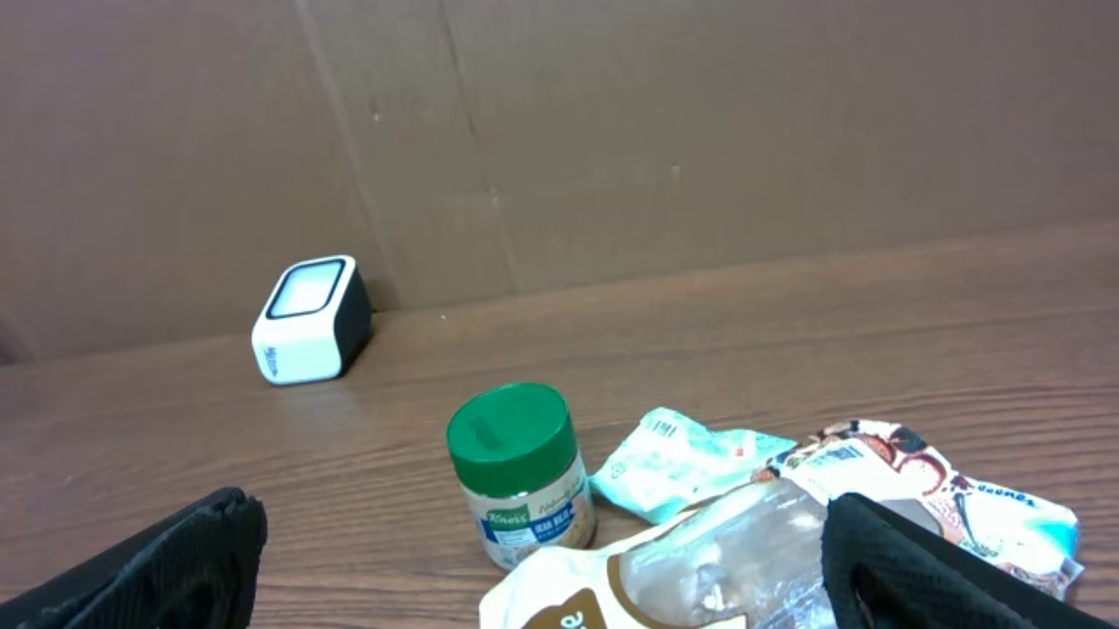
Operator: As a shutter curtain closes across the frame starting from the left, which is hidden last, the white barcode scanner or the green-lidded jar?
A) the green-lidded jar B) the white barcode scanner
Robot: A
Operator: If the screen darkens row by row starting at the top, which of the white barcode scanner or the teal packet at (677, 463) goes dark first?
A) the teal packet B) the white barcode scanner
Robot: B
Operator: If you faced the camera, which of your ears, left or right, would be nearer to the white barcode scanner?
A) left B) right
Robot: B
Operator: If the two objects were slid sideways until they lined up along the camera's line of sight, which would block the other from view, the white barcode scanner or the green-lidded jar?
A) the green-lidded jar B) the white barcode scanner
Robot: A
Operator: If depth is the z coordinate along the optical axis, pointing away from the lens, is the depth of the white barcode scanner higher than that of the green-lidded jar?
A) yes B) no
Robot: A
